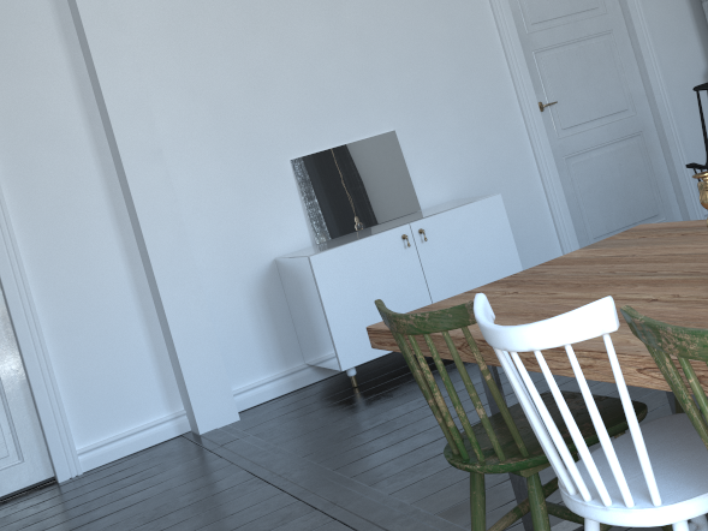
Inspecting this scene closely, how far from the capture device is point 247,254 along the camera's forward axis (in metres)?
5.93

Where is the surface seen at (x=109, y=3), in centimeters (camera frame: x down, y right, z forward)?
(-137, -128, 544)

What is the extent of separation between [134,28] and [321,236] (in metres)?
1.56

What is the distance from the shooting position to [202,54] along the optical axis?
19.2 feet

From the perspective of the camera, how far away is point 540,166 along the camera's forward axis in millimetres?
6668

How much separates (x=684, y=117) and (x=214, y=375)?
12.2 ft

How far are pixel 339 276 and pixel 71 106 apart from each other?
1677 millimetres

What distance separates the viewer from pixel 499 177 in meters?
6.58

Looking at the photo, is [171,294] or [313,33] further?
[313,33]

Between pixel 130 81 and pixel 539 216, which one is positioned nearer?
pixel 130 81

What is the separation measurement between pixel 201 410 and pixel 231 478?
1014mm

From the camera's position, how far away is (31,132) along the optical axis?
5.48 meters

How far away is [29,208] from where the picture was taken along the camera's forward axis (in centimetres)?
548

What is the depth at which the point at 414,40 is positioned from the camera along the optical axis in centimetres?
636

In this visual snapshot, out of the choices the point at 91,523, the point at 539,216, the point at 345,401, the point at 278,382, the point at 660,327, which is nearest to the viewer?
the point at 660,327

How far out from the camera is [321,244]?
880 centimetres

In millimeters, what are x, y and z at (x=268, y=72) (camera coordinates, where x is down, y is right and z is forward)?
(-1102, -490, 5989)

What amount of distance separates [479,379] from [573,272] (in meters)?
2.20

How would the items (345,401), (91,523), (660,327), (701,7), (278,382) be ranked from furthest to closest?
(701,7) > (278,382) > (345,401) > (91,523) > (660,327)

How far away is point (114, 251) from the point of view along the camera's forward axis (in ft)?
18.5

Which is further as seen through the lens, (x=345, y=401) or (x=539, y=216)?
(x=539, y=216)

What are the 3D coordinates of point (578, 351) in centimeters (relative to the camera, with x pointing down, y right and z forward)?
(16, 43, 207)

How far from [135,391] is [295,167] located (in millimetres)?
1492
